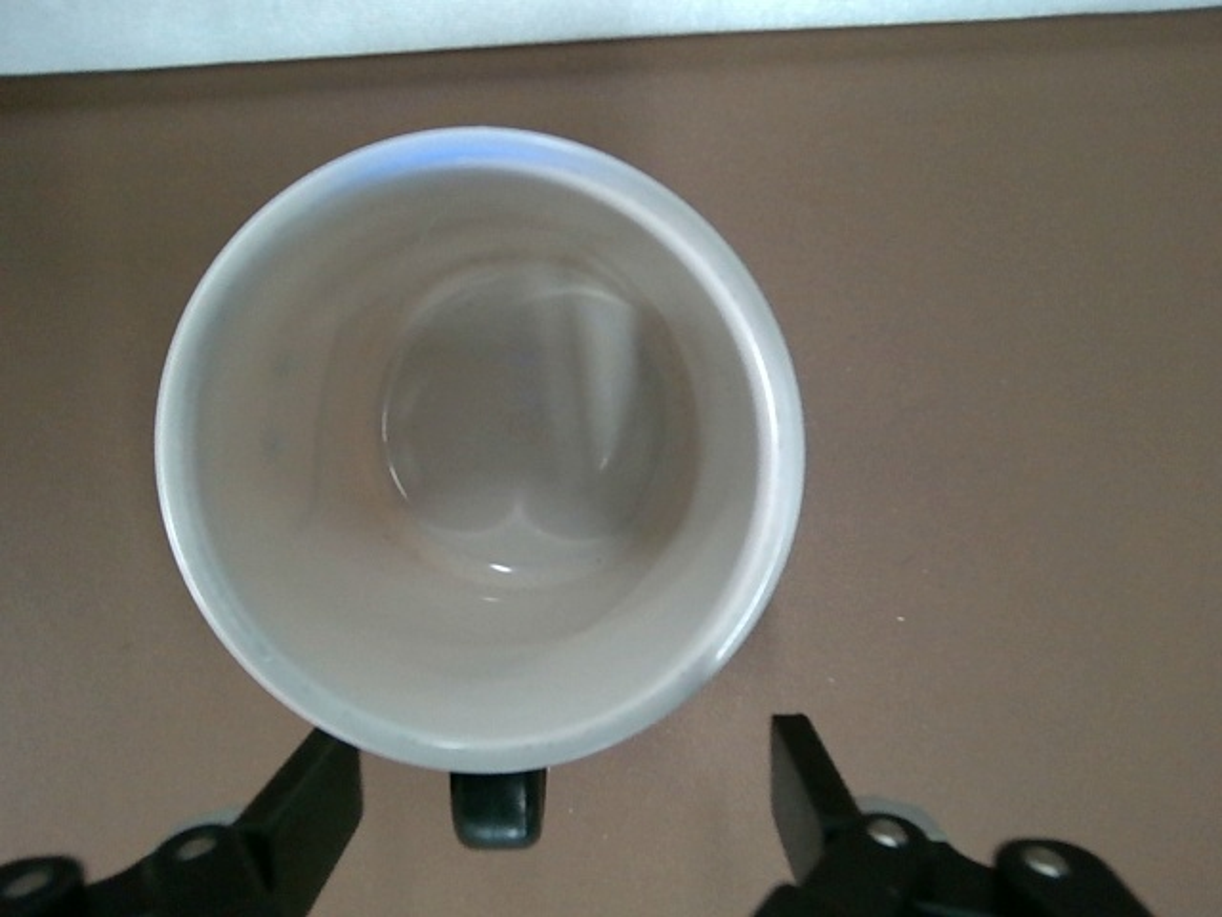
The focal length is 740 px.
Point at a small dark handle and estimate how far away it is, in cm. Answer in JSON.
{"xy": [501, 807], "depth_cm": 13.1}
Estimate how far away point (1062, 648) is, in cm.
20.8
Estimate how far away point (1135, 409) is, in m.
0.201
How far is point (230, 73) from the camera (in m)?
0.180
